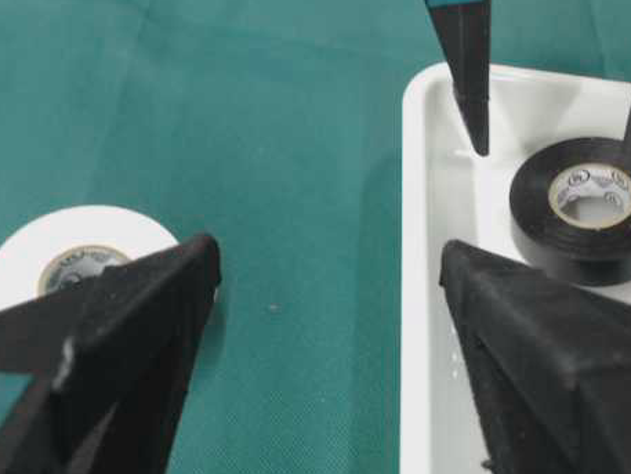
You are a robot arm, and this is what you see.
So how far away from us is pixel [187, 441] in this picture?
a. 17 cm
b. 33 cm

b

Say the depth of pixel [326, 207].
a. 9 cm
b. 40 cm
c. 19 cm

b

Tell me how far into the scene pixel [499, 438] sits, measured from the camera.
a. 26 cm
b. 54 cm
c. 12 cm
d. 113 cm

c

is pixel [608, 227] more distant from the lens than pixel [174, 28]
a. Yes
b. No

b

What distance is pixel [448, 160] from the camera at?
a. 27 cm
b. 18 cm
c. 42 cm
d. 64 cm

c

Please tell me the depth of pixel [33, 232] as seen from the camera.
a. 17 cm
b. 72 cm
c. 148 cm
d. 35 cm

d

Measure the straight-line distance from pixel [499, 438] to pixel [187, 441].
a. 9 cm
b. 14 cm
c. 22 cm
d. 6 cm

c

